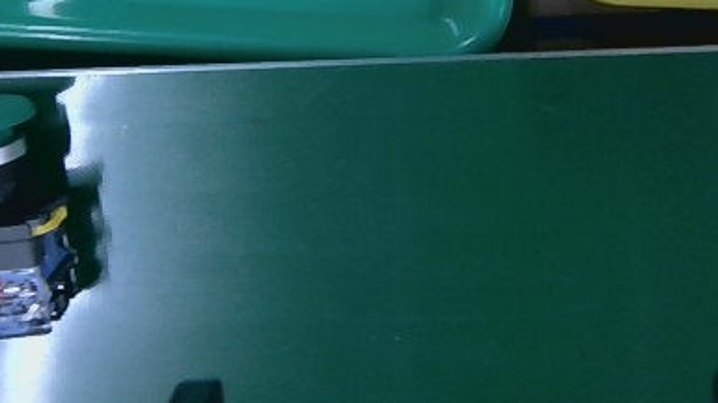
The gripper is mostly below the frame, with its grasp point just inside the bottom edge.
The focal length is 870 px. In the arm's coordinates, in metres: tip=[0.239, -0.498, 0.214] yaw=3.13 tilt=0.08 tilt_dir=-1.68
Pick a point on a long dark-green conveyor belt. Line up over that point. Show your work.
Long dark-green conveyor belt: pixel (476, 258)
Spot straight below the gripper: (431, 238)
Gap right in the image ~ 0.016 m
Gap up in the image ~ -0.008 m
Image right, in the arm's axes = (cos(yaw), sin(yaw)) = (cos(3.13), sin(3.13)) = (-1.000, 0.012)
Image up, in the arm's axes = (-sin(yaw), cos(yaw)) = (-0.012, -1.000)
Move = gap right * image right + gap up * image up = 0.016 * (-1.000, 0.012) + (-0.008) * (-0.012, -1.000) = (-0.016, 0.008) m
Target = tip + move = (0.239, -0.498) + (-0.016, 0.008) = (0.223, -0.490) m
Length of the move = sqrt((-0.016)**2 + 0.008**2) = 0.018 m
Lined up before the move (within 0.02 m)? 0.018 < 0.02, so yes
